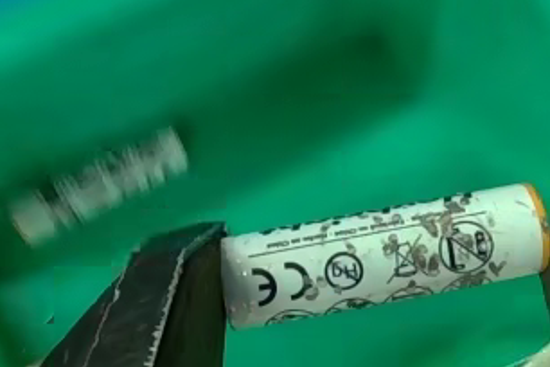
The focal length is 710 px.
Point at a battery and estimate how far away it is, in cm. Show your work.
Pixel: (367, 259)
Edge pixels: (224, 286), (547, 225)
Size in pixels = √((547 − 224)² + (286 − 225)²) = 329 px
Real size ≈ 4.9 cm
Depth = focal length × real size ÷ size in pixels = 710 × 4.9 ÷ 329 = 10.6 cm
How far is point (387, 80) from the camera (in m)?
0.213
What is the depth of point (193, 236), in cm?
9.6
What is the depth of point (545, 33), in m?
0.143
